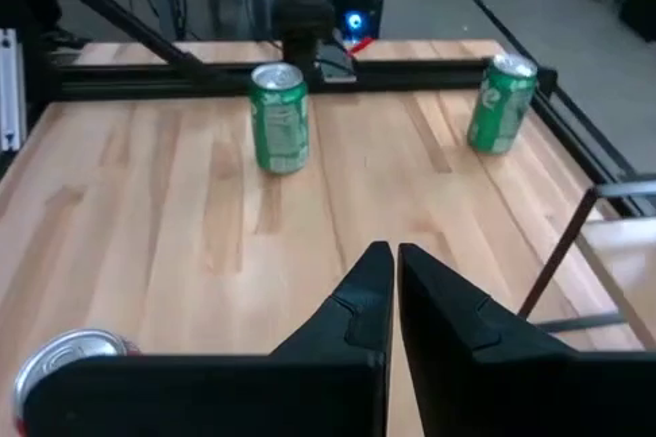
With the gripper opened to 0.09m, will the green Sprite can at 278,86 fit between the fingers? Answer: Yes.
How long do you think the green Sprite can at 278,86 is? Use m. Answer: 0.128
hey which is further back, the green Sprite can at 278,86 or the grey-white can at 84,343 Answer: green Sprite can
